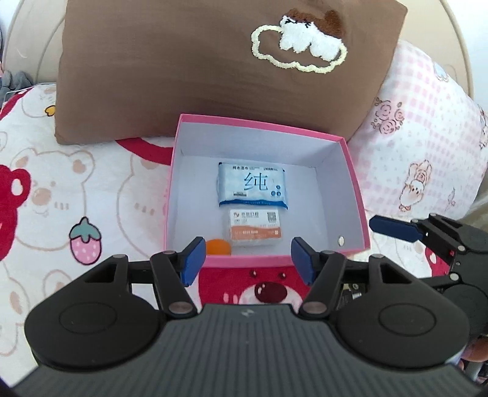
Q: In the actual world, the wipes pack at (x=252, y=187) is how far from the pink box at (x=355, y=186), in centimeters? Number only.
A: 17.3
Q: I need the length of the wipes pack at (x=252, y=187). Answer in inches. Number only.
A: 4.6
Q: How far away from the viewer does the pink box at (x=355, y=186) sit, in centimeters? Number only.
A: 34.0
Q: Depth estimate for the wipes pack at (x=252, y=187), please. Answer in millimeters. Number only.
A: 386
